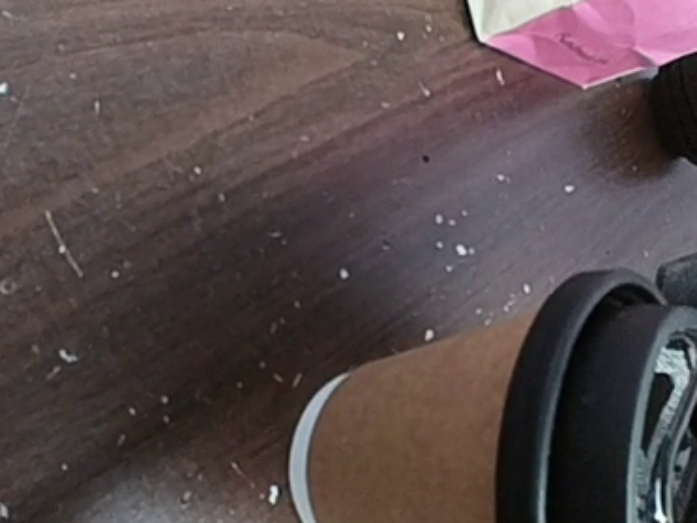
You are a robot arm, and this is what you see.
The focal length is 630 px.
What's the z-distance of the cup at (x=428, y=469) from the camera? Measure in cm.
12.4 centimeters
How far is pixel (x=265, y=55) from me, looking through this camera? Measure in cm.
19.9 centimeters
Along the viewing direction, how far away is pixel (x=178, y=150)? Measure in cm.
17.2 centimeters
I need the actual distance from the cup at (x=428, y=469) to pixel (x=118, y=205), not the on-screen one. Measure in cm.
10.1 centimeters
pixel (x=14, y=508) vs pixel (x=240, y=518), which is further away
pixel (x=240, y=518)
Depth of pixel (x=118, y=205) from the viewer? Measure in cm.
15.6 centimeters
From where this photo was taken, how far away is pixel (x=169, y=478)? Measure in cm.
14.9 centimeters
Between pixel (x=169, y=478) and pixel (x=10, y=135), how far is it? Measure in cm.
9.6 centimeters
